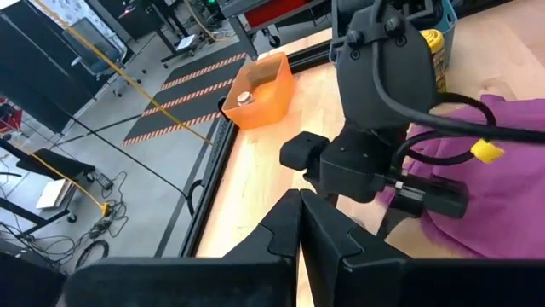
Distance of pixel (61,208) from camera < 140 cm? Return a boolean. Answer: false
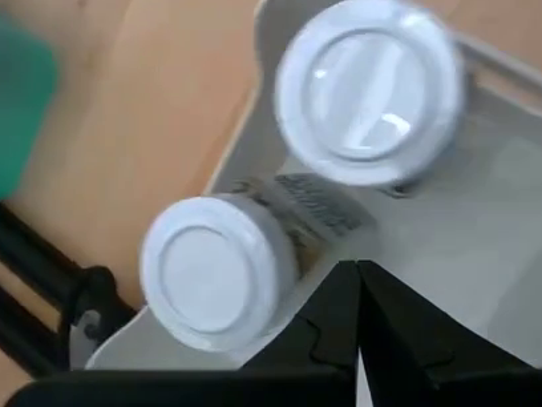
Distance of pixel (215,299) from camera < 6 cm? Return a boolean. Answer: false
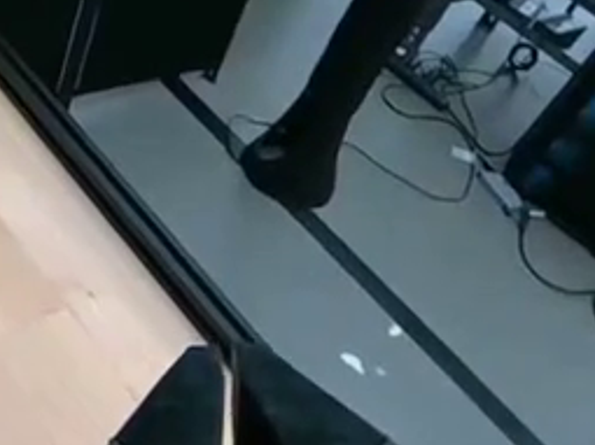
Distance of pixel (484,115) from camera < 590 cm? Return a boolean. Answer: true
